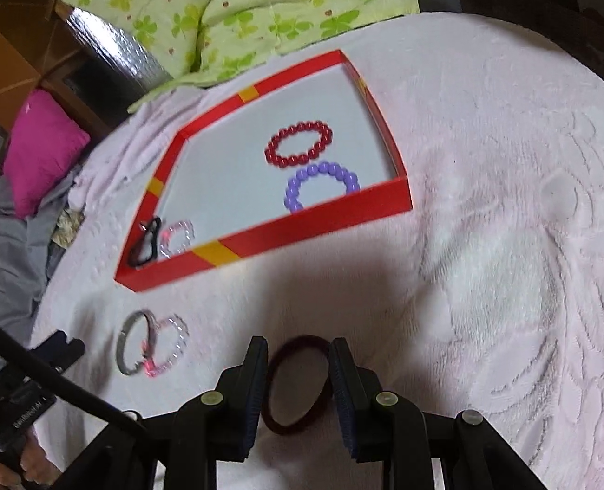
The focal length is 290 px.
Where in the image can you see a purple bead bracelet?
(321, 184)

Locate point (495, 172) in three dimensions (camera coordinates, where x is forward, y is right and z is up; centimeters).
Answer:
(16.0, 13.3, 5.3)

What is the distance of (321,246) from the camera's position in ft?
0.60

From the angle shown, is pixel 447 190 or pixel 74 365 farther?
pixel 74 365

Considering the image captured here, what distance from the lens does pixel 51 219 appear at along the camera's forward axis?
0.57m

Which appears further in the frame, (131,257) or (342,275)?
(131,257)

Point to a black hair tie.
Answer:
(145, 242)

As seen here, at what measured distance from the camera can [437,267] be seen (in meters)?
0.14

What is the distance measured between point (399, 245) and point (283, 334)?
8.6 cm

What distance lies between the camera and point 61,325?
13.46 inches

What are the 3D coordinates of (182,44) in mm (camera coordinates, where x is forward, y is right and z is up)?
(645, -347, 614)

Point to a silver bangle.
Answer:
[129,341]

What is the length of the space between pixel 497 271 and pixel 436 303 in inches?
1.60

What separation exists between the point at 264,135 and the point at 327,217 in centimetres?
16.6

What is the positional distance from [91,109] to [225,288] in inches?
40.36

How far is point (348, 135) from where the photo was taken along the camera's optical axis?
0.759ft

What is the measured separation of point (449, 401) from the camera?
104 millimetres

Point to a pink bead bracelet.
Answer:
[178,237]

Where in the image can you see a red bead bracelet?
(298, 145)

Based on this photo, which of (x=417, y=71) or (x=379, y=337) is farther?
(x=417, y=71)

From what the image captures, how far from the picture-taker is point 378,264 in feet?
0.53

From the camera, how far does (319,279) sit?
0.563 feet

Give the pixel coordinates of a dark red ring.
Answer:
(298, 383)
